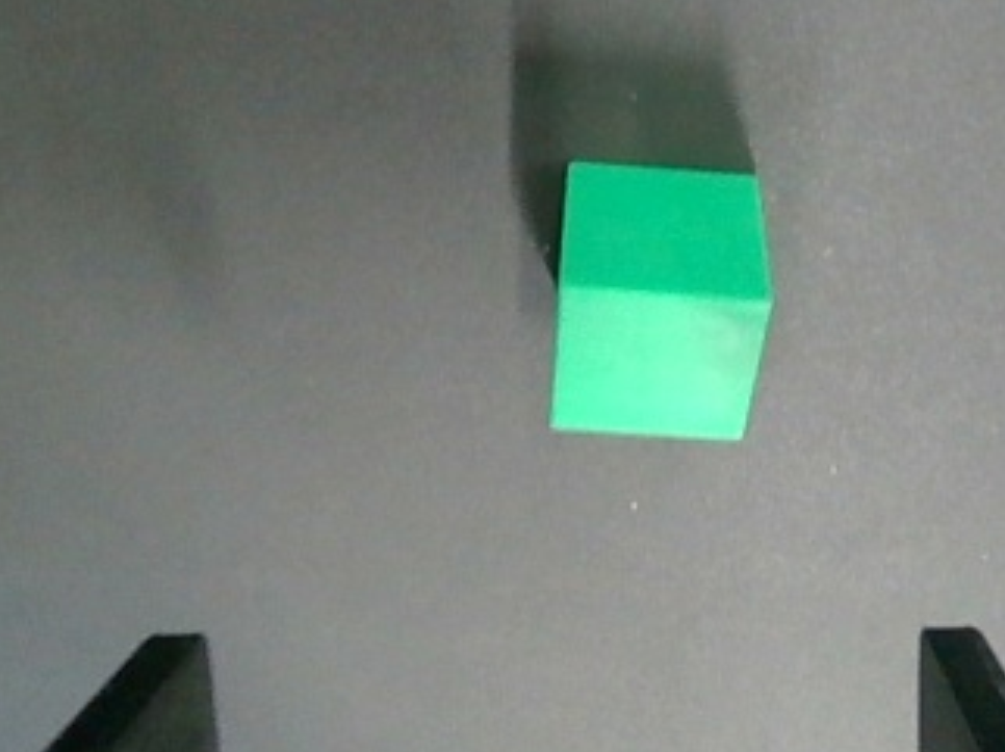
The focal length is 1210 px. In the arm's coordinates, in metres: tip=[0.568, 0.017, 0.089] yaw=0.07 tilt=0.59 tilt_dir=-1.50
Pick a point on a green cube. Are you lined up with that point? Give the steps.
Green cube: pixel (669, 294)
Spot straight below the gripper: (582, 394)
Error right in the image: about 0.015 m
Error up in the image: about 0.022 m
Image right, in the arm's axes = (cos(yaw), sin(yaw)) = (cos(0.07), sin(0.07)) = (0.998, 0.070)
Image up, in the arm's axes = (-sin(yaw), cos(yaw)) = (-0.070, 0.998)
Move = error right * image right + error up * image up = 0.015 * (0.998, 0.070) + 0.022 * (-0.070, 0.998) = (0.013, 0.023) m
Goal = tip + move = (0.568, 0.017) + (0.013, 0.023) = (0.581, 0.040) m
Distance to move = sqrt(0.013^2 + 0.023^2) = 0.026 m
Lined up (within 0.02 m)? 0.026 >= 0.02, so no
